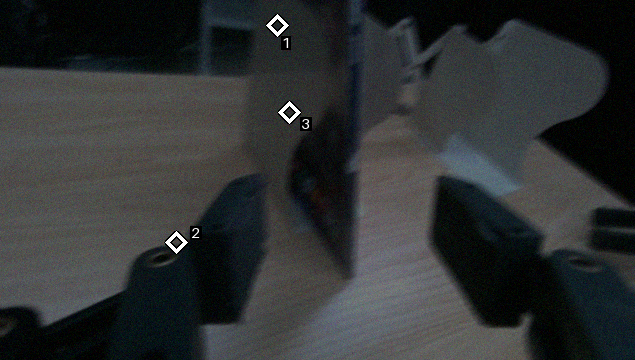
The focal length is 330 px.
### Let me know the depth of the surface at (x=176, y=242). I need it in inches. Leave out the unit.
10.0

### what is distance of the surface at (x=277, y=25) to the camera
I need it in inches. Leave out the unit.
9.6

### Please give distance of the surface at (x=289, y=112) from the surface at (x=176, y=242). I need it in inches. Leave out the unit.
5.3

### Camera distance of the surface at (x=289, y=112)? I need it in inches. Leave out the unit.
9.8

